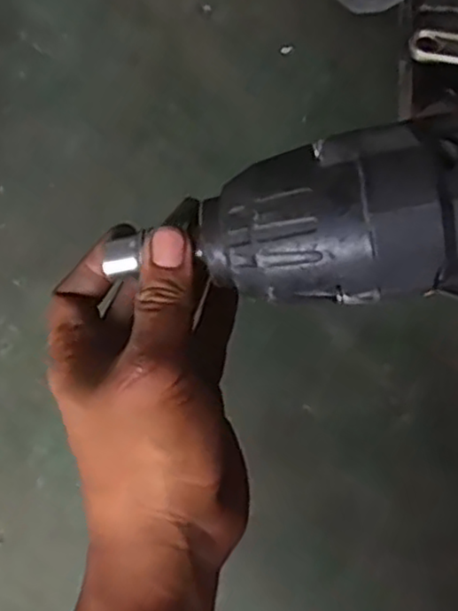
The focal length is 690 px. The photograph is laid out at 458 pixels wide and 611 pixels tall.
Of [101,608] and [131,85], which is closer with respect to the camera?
[101,608]

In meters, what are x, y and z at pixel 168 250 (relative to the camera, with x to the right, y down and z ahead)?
(-0.024, -0.022, 0.272)

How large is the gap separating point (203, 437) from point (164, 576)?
47 mm

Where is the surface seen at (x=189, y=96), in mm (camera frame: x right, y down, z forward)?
(-42, -224, 735)

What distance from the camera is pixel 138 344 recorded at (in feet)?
0.828

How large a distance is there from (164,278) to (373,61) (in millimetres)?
563

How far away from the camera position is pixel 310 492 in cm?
66.4

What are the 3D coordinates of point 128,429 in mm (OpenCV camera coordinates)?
(-35, 42, 242)

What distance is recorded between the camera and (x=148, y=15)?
2.504 feet

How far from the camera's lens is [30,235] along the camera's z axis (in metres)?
0.715

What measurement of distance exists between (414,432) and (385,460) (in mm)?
38

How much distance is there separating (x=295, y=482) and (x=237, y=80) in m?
0.420

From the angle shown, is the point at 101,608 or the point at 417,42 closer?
the point at 101,608

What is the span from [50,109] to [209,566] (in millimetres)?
608

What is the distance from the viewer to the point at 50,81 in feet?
2.489

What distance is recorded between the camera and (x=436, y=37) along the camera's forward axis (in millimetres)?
691

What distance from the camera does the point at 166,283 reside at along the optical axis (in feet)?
0.879

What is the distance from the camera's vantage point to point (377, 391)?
2.213 ft

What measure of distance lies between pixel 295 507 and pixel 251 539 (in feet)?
0.170

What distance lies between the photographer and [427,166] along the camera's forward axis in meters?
0.246
